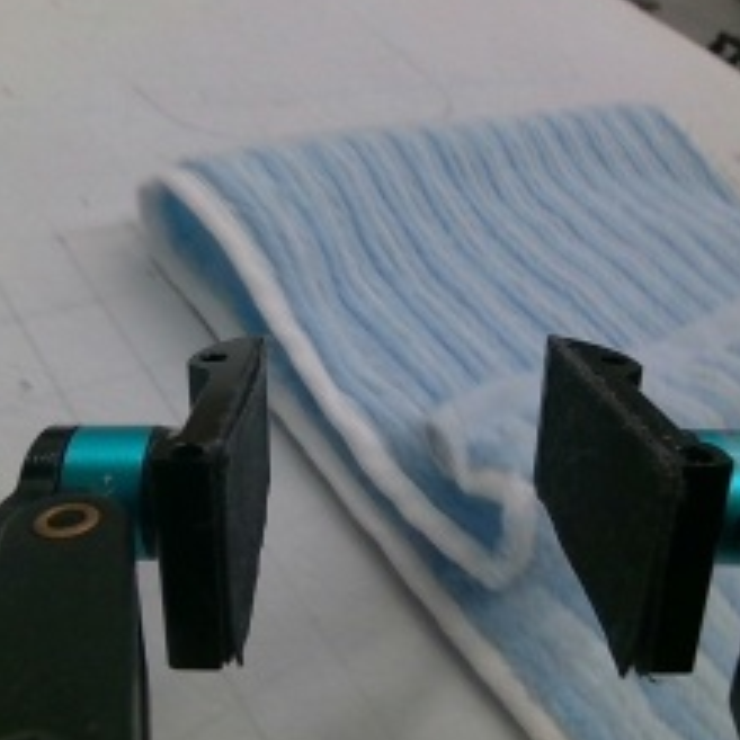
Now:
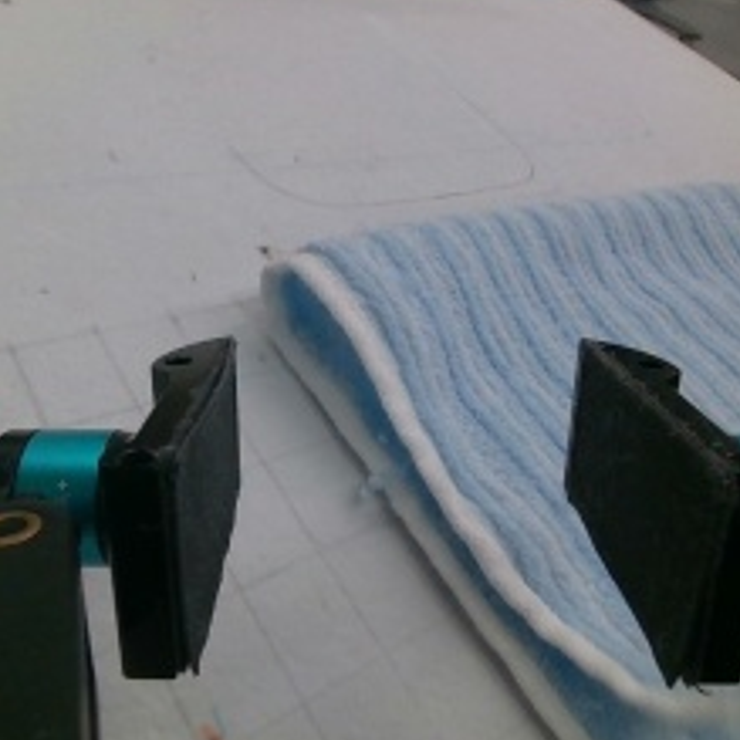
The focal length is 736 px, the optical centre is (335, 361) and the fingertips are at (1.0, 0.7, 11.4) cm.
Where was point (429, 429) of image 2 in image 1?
[306, 327]
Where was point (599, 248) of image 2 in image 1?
[496, 163]
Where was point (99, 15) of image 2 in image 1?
out of view
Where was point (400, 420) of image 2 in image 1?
[273, 317]
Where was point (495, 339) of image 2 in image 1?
[381, 248]
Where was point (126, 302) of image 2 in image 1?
[12, 224]
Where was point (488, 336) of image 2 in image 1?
[374, 245]
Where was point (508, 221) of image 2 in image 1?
[399, 137]
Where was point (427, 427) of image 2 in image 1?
[304, 325]
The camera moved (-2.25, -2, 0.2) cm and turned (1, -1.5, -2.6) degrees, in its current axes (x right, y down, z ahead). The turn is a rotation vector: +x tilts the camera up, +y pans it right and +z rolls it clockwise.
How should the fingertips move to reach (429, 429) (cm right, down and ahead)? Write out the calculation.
In image 1: (306, 327)
Lens distortion: small
Corrected for the turn = (306, 327) rotated by (-1, 1.5, 2.6) degrees = (327, 339)
Shift in x = 327 − 429 = -102 px
Pixels from centre = 327 − 335 = -8 px
Depth = (focal length × move right − pixels from centre × move ahead) ÷ shift = (736 × (-2.25) − (-8) × 0.2) ÷ (-102) = (-1656 − (-1.6)) ÷ (-102) = -1654.4 ÷ (-102) = 16.2 cm
Right of the camera = (x − centre x) × depth ÷ focal length = (429 − 335) × 16.2 ÷ 736 = 2.1 cm
Down from the camera = (y − centre y) × depth ÷ focal length = (429 − 361) × 16.2 ÷ 736 = 1.5 cm
From the fingertips = (right, down, depth) − fingertips = (2.1, 1.5, 16.2) − (1.0, 0.7, 11.4) = (1.1, 0.8, 4.8) cm
If I closed now, would that point be between the fingertips? no
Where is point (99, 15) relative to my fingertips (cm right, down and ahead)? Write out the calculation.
In image 1: out of view, so can't triangulate
Estimated depth ≈ 28.9 cm
Right of the camera = (x − centre x) × depth ÷ focal length = (99 − 335) × 28.9 ÷ 736 = -9.3 cm
Down from the camera = (y − centre y) × depth ÷ focal length = (15 − 361) × 28.9 ÷ 736 = -13.6 cm
From the fingertips = (right, down, depth) − fingertips = (-9.3, -13.6, 28.9) − (1.0, 0.7, 11.4) = (-10.3, -14.3, 17.5) cm
If I closed now, would that point be between the fingertips? no
